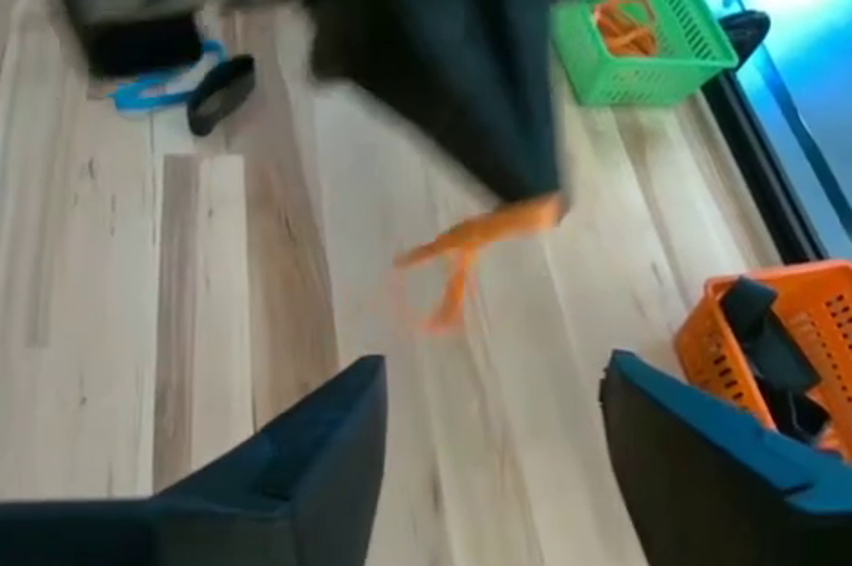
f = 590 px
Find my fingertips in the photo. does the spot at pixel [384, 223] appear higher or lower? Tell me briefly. In the photo, the spot at pixel [384, 223] appears higher than the fingertips.
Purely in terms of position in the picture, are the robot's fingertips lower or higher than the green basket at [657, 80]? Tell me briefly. The robot's fingertips are lower in the picture.
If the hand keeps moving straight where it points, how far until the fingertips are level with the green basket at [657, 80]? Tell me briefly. 34.8 cm along the approach axis.
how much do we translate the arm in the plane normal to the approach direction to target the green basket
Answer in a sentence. Go 14.1 cm right and 4.1 cm up.
